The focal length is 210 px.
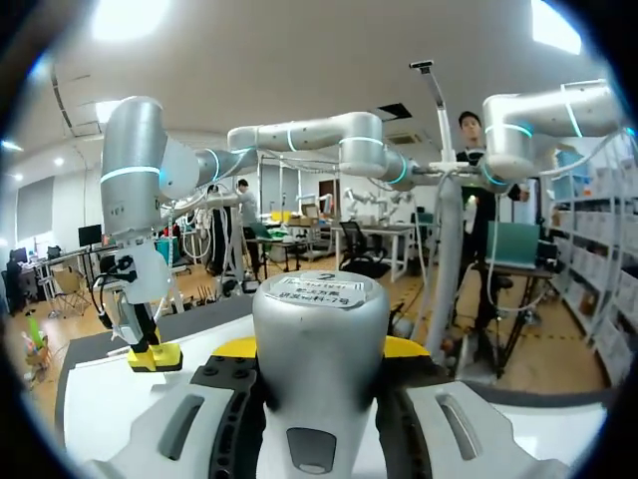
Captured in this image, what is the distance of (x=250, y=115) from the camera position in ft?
8.996

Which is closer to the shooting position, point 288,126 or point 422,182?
point 288,126

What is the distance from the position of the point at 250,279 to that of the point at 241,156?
1802 millimetres

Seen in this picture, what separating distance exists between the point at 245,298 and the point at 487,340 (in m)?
1.043

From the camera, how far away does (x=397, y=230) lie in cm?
302.2

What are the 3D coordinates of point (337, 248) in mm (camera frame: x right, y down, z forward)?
(233, 34, 3698)

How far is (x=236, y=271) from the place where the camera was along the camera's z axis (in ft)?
6.881

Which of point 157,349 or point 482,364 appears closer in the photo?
point 157,349

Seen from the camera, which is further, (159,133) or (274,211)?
(274,211)

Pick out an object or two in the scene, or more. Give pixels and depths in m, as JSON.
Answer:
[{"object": "probe", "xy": [319, 359], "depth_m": 0.062}]

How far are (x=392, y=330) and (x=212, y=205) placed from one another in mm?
1693

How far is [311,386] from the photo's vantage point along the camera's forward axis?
62 millimetres

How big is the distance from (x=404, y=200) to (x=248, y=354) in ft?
12.254

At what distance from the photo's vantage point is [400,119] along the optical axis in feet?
9.549

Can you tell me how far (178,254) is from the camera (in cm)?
128.6

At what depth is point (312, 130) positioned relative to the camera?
20.79 inches

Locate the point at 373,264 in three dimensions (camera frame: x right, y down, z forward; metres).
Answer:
(0.518, 0.189, 2.185)

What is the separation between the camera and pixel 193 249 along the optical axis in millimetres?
3657
